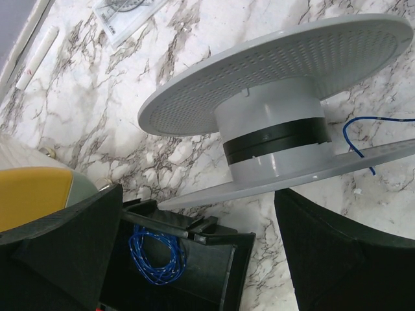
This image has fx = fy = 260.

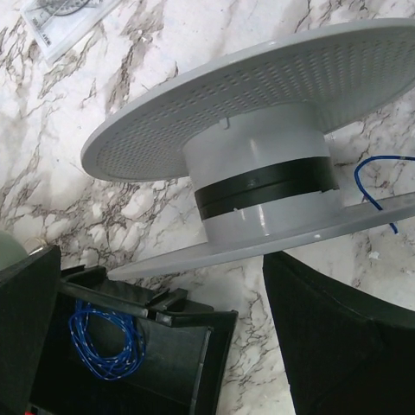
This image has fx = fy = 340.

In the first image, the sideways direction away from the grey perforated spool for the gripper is left.
